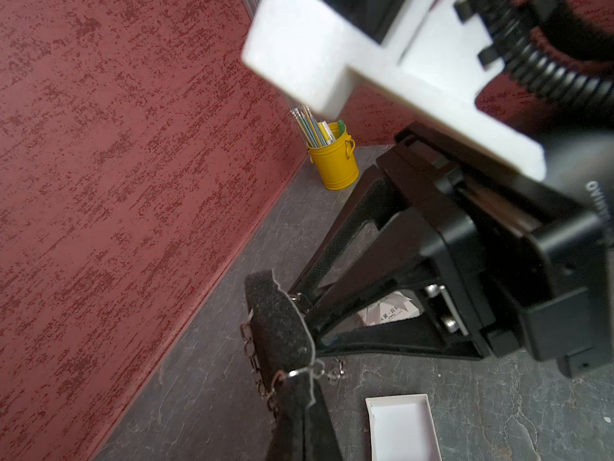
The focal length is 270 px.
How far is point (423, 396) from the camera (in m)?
0.32
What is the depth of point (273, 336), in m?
0.10
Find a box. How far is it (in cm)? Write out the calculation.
Position in the image: (404, 440)
Endpoints: (371, 442), (436, 436)
Size in the image = sqrt((436 - 371)**2 + (442 - 436)**2) = 65 px
Physical size ~ 7.4 cm
Depth = focal length * physical size / size in the image = 270 * 7.4 / 65 = 30.7 cm
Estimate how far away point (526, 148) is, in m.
0.07
